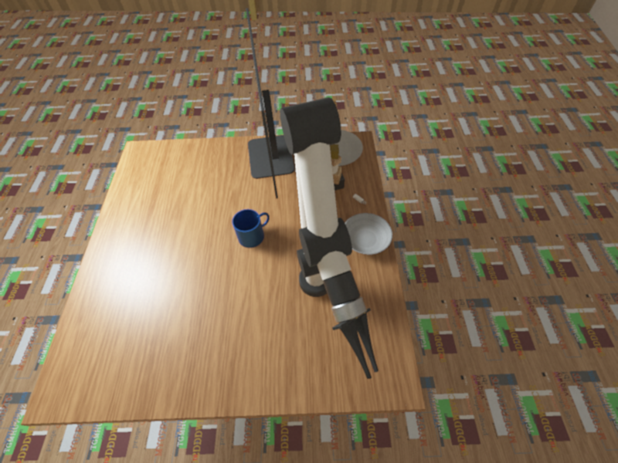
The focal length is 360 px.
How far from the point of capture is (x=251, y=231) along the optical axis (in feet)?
3.650

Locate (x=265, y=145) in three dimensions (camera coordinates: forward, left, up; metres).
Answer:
(1.450, 0.177, 0.349)

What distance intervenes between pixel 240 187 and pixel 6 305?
172.0cm

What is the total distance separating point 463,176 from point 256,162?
5.480ft

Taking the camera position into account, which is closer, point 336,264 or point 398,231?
point 336,264

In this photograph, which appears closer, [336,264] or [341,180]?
[336,264]

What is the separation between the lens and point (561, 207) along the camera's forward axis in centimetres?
229.9

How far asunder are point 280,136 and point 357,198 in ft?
1.470

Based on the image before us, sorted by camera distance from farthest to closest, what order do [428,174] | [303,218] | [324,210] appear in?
1. [428,174]
2. [303,218]
3. [324,210]

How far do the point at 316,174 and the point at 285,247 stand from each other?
0.583 meters

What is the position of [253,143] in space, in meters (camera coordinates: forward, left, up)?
(1.457, 0.225, 0.357)

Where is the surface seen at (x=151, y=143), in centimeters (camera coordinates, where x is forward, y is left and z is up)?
(149.0, 65.8, 36.5)

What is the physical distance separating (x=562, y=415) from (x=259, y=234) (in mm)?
1639

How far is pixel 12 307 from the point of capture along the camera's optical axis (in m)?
2.022

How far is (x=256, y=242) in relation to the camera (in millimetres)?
1172

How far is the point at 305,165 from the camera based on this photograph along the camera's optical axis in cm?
62.8

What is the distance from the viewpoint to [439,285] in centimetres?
202.1

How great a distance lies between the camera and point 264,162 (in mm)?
1396

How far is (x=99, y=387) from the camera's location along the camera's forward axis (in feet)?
3.132

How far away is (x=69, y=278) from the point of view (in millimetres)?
2117

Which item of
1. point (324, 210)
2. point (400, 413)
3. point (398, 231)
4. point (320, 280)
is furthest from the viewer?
point (398, 231)

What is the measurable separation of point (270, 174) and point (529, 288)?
1.606 meters
